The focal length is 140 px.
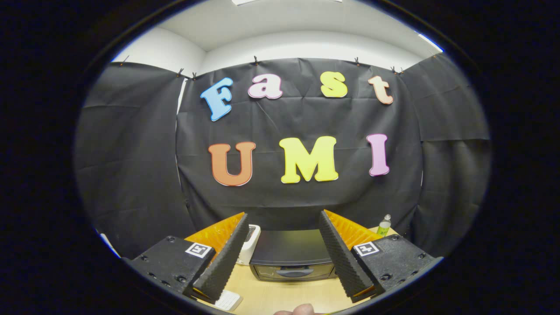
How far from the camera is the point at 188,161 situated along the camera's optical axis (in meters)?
0.780

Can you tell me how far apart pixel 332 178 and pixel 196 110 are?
1066mm

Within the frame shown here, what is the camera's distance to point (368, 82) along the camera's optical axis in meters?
0.733

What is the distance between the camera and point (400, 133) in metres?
0.708

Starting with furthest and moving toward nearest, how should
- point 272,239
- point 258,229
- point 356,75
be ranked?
point 356,75 → point 258,229 → point 272,239

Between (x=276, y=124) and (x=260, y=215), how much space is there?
2.081 ft

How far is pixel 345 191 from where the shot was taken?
2.483 feet

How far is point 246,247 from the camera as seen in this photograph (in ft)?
1.305

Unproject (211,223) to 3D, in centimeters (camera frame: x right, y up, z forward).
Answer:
(-49.5, -49.5, 76.5)

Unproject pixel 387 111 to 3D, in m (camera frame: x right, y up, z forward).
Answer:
(0.726, 0.384, 0.725)

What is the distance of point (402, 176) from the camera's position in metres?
0.710

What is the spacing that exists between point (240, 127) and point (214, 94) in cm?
37.6

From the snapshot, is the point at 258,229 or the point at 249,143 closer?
the point at 258,229

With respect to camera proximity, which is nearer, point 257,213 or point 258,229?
point 258,229

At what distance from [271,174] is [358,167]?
0.517m

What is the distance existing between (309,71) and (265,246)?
1121mm

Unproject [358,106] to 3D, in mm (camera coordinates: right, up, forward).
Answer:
(481, 395, 760)

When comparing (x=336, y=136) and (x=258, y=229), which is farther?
(x=336, y=136)

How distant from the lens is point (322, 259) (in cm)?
29.0

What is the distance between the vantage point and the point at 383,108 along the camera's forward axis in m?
0.735

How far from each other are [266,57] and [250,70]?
186 mm

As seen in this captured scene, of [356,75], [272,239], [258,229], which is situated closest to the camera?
[272,239]

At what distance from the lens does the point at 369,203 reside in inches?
29.25
